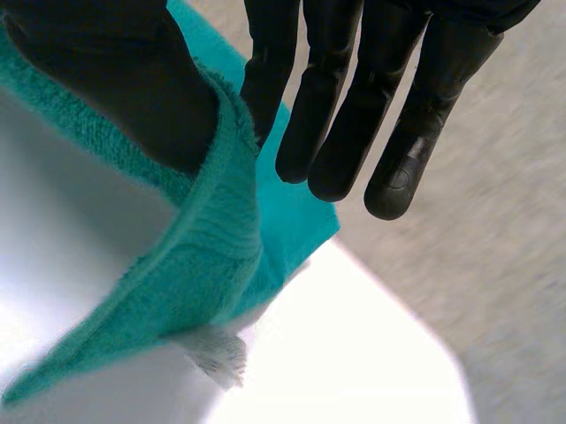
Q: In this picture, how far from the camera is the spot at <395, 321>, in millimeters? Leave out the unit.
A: 574
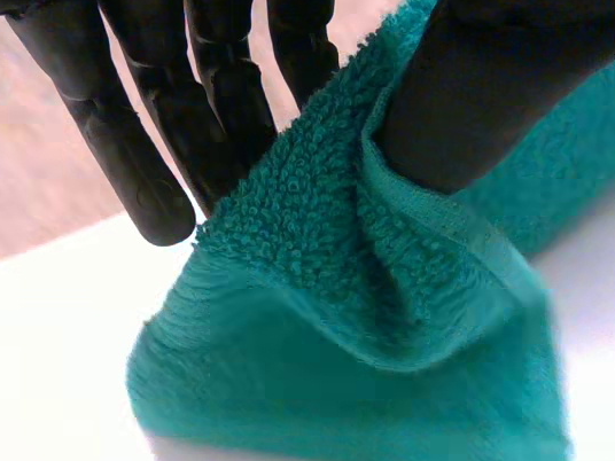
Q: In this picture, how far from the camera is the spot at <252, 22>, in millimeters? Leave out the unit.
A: 642
